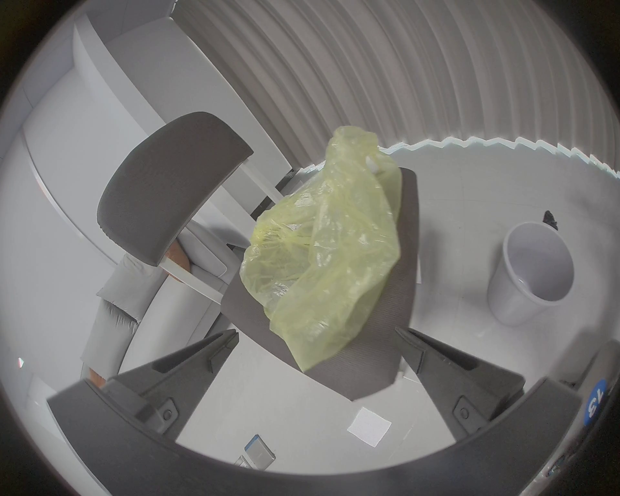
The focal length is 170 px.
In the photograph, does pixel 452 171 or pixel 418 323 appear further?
pixel 452 171

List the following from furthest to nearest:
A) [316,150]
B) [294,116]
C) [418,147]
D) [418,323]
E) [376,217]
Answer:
[316,150] > [294,116] > [418,147] > [418,323] > [376,217]

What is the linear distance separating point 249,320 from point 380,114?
1.555 metres

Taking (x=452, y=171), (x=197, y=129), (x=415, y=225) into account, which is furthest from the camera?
(x=452, y=171)

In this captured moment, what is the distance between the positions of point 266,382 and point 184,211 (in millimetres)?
728

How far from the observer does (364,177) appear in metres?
0.167

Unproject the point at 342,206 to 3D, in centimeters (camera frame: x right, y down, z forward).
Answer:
(3.3, -4.4, 17.0)

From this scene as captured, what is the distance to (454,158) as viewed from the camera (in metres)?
0.800

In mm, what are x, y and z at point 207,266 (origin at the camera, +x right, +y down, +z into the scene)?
(-537, 92, 789)

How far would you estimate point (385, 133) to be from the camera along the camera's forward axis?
1.153 meters

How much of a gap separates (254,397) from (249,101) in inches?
96.93

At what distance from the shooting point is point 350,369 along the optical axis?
0.459 ft

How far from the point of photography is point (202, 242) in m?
0.762

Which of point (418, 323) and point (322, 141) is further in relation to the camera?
point (322, 141)

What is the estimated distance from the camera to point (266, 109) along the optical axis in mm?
1434

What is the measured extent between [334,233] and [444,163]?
47.05 inches

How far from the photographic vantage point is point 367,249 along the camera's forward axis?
0.142 meters

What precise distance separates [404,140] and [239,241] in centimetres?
154.4

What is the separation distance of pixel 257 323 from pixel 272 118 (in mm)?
2018

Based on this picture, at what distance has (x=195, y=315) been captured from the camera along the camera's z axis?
76.1cm

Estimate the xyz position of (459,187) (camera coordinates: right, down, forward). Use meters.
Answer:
(0.788, -0.326, 0.667)

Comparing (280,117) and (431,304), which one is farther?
(280,117)

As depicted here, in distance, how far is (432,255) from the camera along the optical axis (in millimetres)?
574
